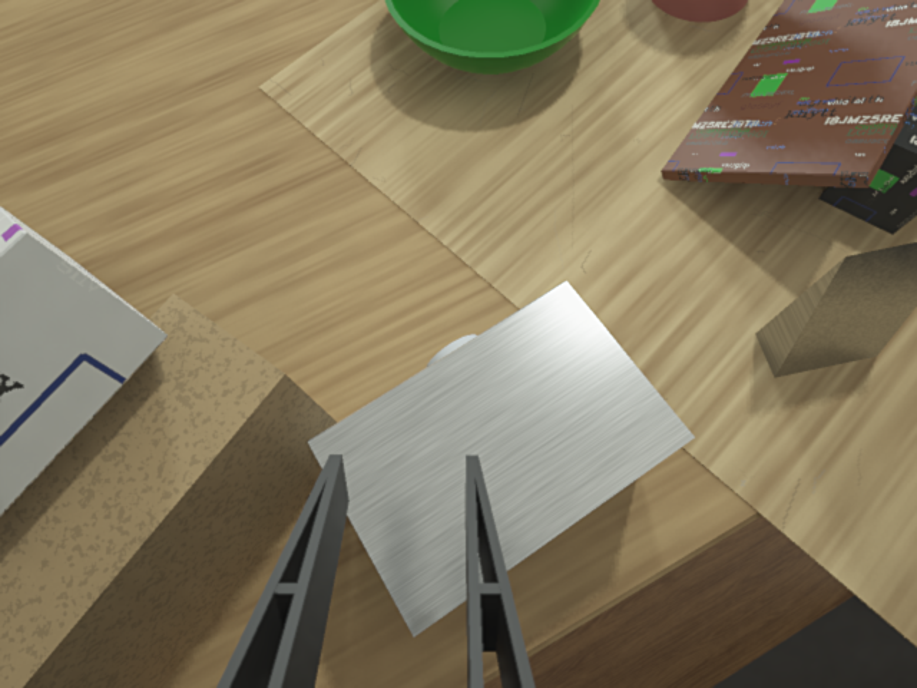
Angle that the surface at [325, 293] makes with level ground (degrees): 0°
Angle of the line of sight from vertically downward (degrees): 22°
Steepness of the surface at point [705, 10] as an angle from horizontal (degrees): 90°
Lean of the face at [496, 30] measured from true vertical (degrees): 90°
